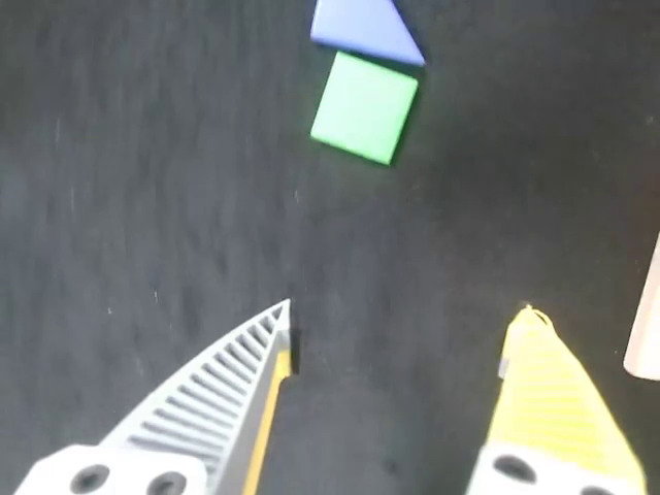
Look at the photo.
I'd like the distance from the camera to pixel (302,442). (Unit: mm) About 230 millimetres.
I'd like the distance from the camera to pixel (25,447). (Unit: mm) About 241 millimetres.
I'd like the distance from the camera to pixel (251,293). (Unit: mm) About 218 millimetres.
I'd like the distance from the camera to pixel (618,265). (Unit: mm) About 204 millimetres.
I'd like the distance from the camera to pixel (227,455). (Unit: mm) About 78 millimetres.
